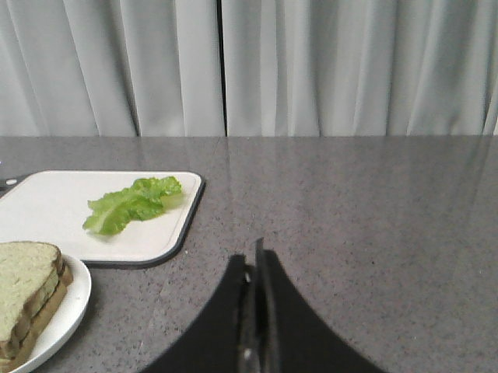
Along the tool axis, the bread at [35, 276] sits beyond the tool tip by two hundred twenty-eight millimetres.
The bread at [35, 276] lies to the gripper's left.
